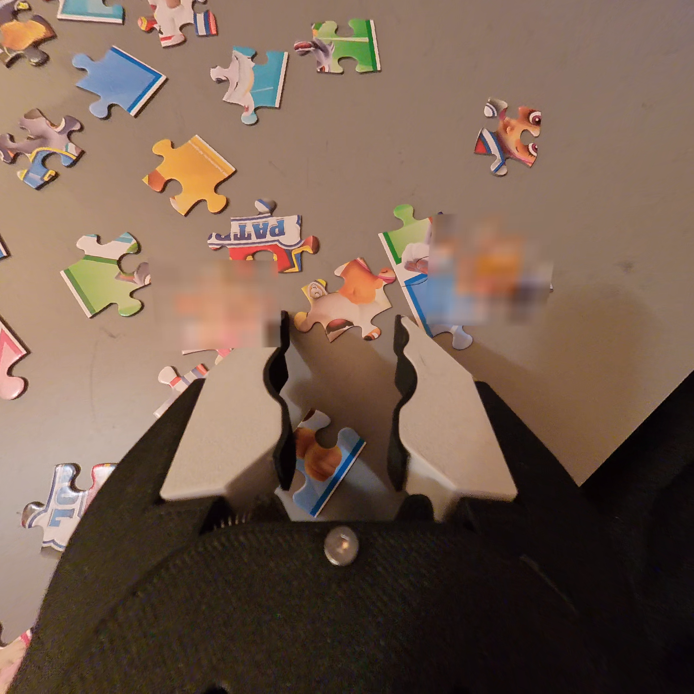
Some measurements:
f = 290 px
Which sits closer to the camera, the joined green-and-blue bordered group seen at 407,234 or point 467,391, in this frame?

point 467,391

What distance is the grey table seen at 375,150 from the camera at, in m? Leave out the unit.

0.169

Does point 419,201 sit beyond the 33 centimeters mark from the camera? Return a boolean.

false

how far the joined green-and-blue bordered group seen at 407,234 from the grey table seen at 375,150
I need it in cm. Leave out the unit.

5.5

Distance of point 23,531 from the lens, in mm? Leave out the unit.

132

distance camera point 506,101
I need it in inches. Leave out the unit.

7.0

